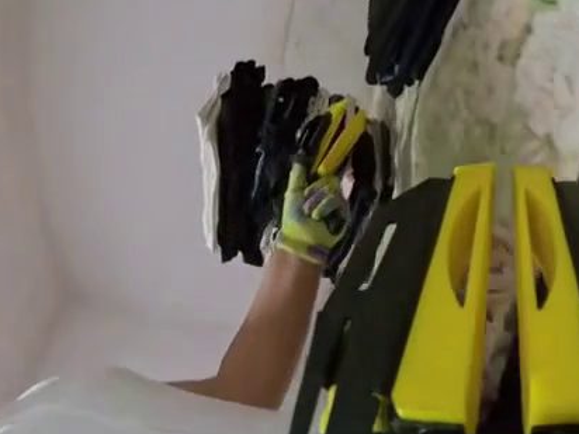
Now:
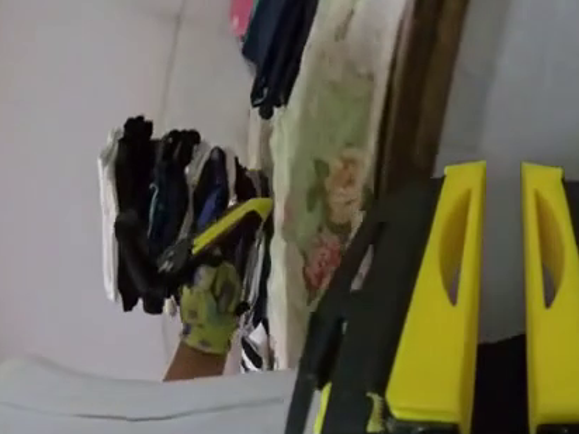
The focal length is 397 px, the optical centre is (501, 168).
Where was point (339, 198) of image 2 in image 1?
hidden
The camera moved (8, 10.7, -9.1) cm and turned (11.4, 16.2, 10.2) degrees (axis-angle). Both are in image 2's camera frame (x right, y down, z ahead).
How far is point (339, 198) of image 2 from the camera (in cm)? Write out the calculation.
Same point in image 1: hidden, so can't triangulate
Depth ≈ 38.3 cm
